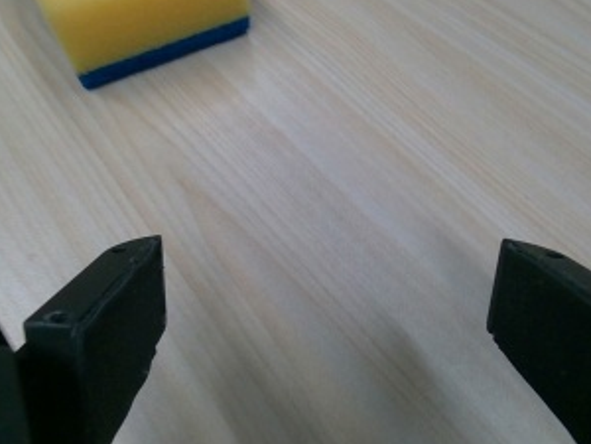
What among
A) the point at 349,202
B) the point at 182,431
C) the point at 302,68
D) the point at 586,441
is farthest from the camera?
the point at 302,68

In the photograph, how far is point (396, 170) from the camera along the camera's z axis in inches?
5.98

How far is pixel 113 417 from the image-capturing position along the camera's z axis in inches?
2.75

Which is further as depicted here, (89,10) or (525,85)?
(525,85)

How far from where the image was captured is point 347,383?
121 mm

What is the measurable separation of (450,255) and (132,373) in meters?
0.103

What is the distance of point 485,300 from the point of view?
0.441ft

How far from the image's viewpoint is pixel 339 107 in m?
0.162

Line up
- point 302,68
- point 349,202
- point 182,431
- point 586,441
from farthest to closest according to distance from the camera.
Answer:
point 302,68
point 349,202
point 182,431
point 586,441

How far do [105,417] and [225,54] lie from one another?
0.141 m

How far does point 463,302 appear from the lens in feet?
0.438

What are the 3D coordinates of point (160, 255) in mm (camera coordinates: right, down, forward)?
(-29, 7, 92)

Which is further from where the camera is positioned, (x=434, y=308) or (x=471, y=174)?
(x=471, y=174)

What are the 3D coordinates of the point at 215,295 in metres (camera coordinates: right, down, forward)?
(-0.024, 0.022, 0.129)

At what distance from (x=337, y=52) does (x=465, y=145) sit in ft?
0.204

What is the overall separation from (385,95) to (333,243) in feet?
0.214

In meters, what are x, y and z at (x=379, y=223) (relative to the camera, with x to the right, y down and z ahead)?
(0.028, 0.001, 0.143)

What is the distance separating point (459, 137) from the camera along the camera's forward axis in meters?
0.159

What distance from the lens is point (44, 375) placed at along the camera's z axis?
0.061 metres

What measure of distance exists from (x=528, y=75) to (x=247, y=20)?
0.114 metres

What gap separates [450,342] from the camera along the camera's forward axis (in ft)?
0.420

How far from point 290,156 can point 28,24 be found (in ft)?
0.395

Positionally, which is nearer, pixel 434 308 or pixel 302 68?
pixel 434 308
